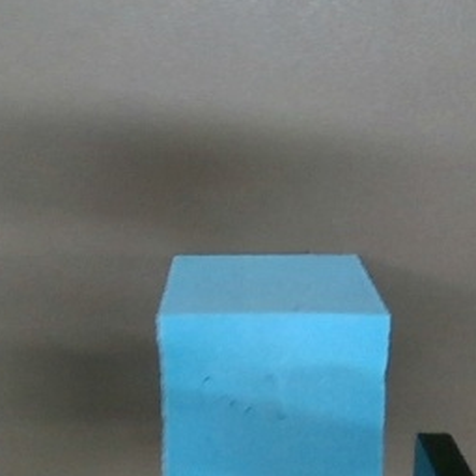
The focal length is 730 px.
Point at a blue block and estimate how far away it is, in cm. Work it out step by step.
Position in the image: (273, 340)
Opposite edges: (164, 389), (384, 386)
Span in the image = √((384 − 164)² + (389 − 386)²) = 220 px
Physical span ≈ 5.9 cm
Depth = focal length × physical span ÷ span in the image = 730 × 5.9 ÷ 220 = 19.6 cm
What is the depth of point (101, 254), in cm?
24.5
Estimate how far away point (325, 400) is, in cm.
19.5
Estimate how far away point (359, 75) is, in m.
0.236
